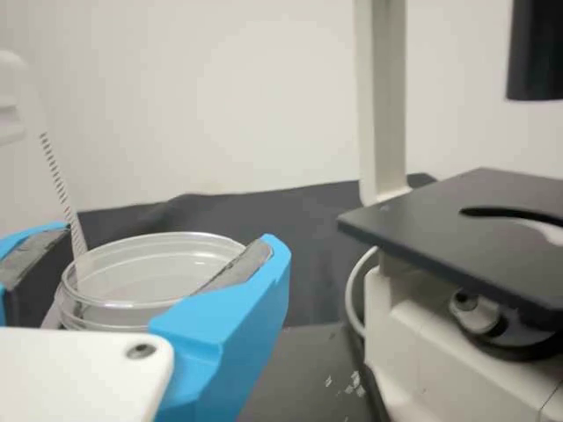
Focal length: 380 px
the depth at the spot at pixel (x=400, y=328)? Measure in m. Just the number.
0.30
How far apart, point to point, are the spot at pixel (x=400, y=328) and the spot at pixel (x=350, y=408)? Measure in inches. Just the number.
4
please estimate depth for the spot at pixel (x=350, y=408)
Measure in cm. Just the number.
20
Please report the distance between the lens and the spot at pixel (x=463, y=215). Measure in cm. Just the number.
26
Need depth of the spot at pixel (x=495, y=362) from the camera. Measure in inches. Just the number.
10
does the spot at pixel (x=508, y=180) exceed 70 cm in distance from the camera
No.
